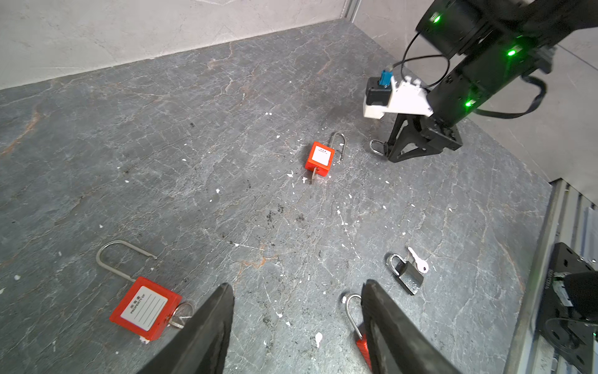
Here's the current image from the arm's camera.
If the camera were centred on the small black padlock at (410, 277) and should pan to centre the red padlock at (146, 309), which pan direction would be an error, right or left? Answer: right
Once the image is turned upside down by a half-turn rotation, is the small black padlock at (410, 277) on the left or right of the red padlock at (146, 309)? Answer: left
